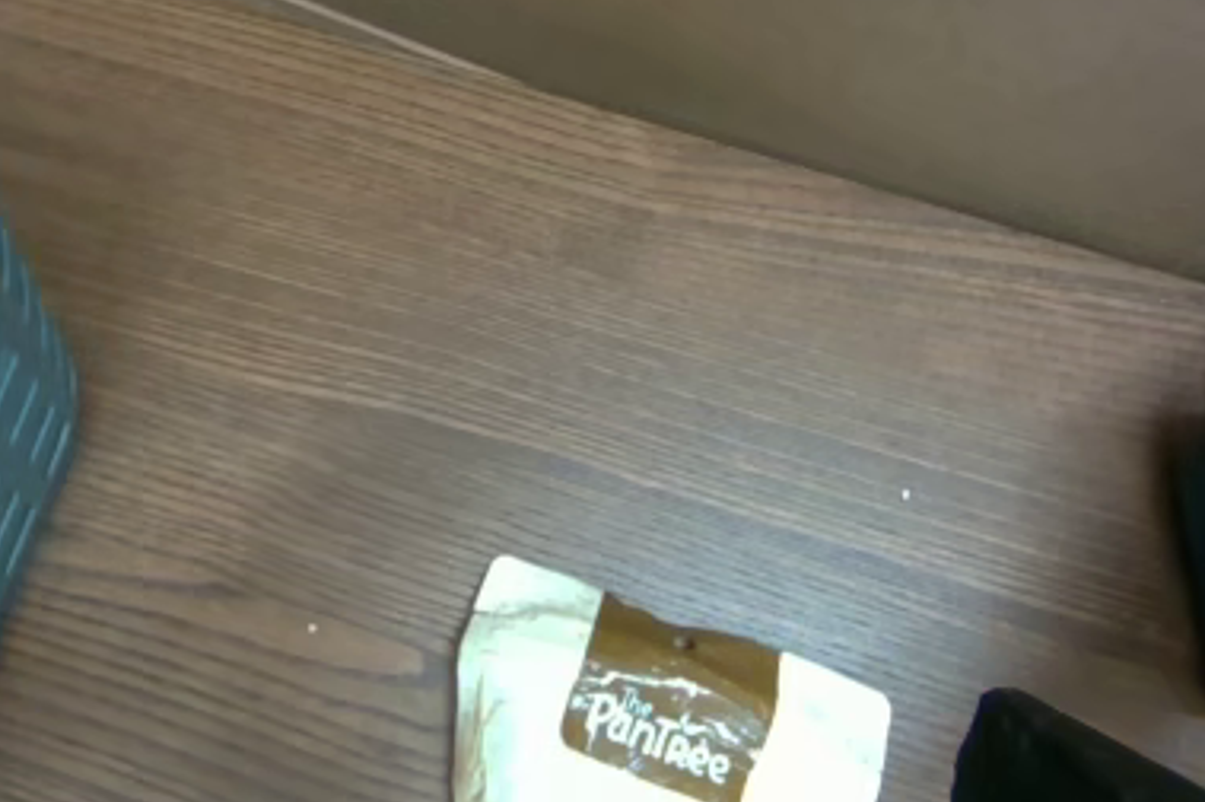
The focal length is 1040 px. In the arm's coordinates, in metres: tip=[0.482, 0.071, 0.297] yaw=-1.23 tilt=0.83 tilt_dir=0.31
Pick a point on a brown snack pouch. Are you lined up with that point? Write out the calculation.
Brown snack pouch: at (672, 752)
Spot straight below the gripper: (419, 770)
Offset right in the image ≈ 0.087 m
Offset up in the image ≈ 0.005 m
Image right, in the arm's axes = (cos(yaw), sin(yaw)) = (cos(-1.23), sin(-1.23)) = (0.334, -0.942)
Image up, in the arm's axes = (-sin(yaw), cos(yaw)) = (0.942, 0.334)
Move = offset right × image right + offset up × image up = 0.087 × (0.334, -0.942) + 0.005 × (0.942, 0.334) = (0.034, -0.080) m
Target = tip + move = (0.482, 0.071) + (0.034, -0.080) = (0.516, -0.009) m
Distance to move = √(0.034² + (-0.080)²) = 0.087 m
Lined up (within 0.02 m)? 0.087 ≥ 0.02, so no
